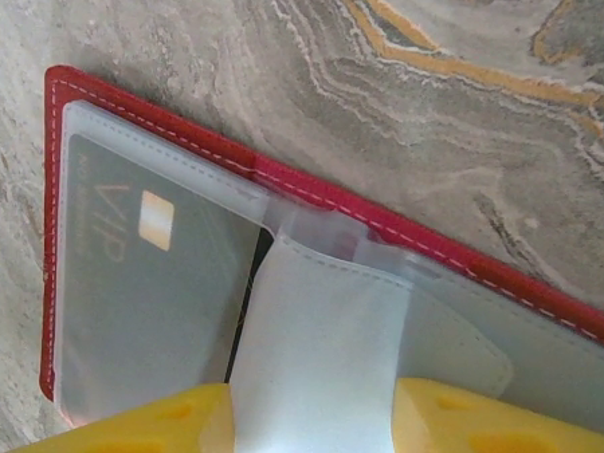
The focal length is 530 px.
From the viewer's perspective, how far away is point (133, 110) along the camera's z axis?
10.9 cm

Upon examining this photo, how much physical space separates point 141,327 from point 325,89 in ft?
0.233

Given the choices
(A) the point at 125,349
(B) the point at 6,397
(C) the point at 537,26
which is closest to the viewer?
(C) the point at 537,26

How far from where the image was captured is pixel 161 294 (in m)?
0.115

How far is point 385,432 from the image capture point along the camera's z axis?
0.095 metres

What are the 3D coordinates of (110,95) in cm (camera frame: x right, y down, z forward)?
(-4.1, -2.8, 11.3)

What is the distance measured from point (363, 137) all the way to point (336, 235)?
0.057 feet

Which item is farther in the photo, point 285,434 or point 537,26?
point 285,434

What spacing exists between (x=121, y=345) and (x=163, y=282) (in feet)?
0.093

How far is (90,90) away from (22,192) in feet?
0.170

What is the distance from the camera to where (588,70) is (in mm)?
68

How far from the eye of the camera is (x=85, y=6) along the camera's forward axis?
11.5 centimetres

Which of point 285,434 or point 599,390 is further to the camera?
point 285,434

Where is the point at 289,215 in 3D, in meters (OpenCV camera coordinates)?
(-0.002, -0.002, 0.090)

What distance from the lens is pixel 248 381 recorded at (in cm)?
10.1

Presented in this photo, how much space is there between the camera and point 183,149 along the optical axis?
0.336 feet

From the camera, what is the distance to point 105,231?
119 millimetres
